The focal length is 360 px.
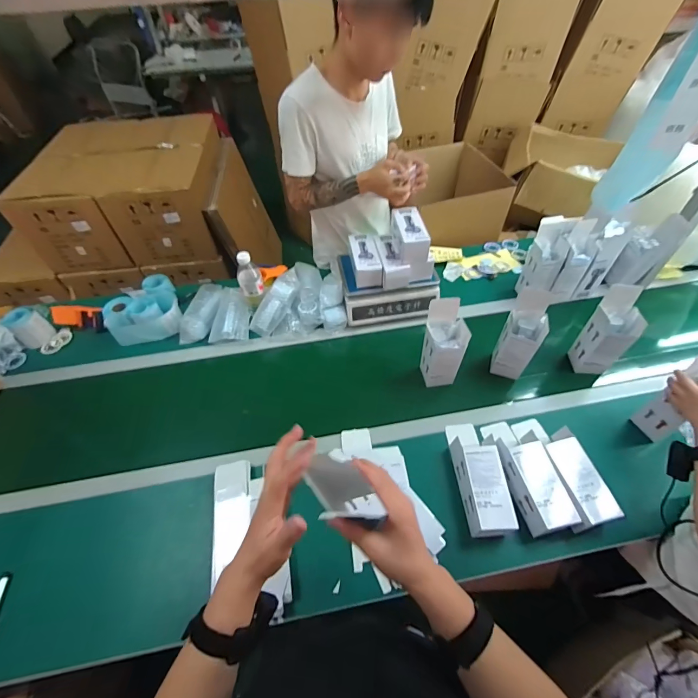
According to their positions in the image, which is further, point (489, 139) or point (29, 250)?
point (489, 139)

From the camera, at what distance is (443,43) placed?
1.730m

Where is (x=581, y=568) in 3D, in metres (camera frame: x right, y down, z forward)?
(0.794, 0.750, 1.227)

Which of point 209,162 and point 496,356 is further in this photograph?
point 209,162

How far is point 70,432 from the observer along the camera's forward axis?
1048 millimetres

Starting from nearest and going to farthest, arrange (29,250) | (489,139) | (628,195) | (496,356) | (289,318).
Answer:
1. (628,195)
2. (496,356)
3. (289,318)
4. (29,250)
5. (489,139)

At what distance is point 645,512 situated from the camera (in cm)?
70.1

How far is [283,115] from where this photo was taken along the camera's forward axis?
0.892 meters

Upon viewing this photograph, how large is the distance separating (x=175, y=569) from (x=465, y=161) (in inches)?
67.88

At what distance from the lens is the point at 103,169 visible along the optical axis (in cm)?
156.7

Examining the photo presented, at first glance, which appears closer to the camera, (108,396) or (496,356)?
(496,356)

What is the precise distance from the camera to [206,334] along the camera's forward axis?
1067 mm

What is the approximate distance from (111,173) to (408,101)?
1.503 meters

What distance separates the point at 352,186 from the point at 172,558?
1.000 m

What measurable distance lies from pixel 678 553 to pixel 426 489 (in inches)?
18.60

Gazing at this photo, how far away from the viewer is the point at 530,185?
5.470 feet

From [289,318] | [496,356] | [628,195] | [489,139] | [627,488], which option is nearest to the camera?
[628,195]

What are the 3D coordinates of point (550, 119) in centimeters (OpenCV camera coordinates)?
(119.1, -135.3, 209.9)

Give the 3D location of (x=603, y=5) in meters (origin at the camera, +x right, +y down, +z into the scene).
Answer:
(1.219, -1.646, 1.700)

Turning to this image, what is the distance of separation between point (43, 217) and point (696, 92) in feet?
6.583

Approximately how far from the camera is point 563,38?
177.7cm

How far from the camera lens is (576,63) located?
6.197 ft

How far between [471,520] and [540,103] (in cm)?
230.2
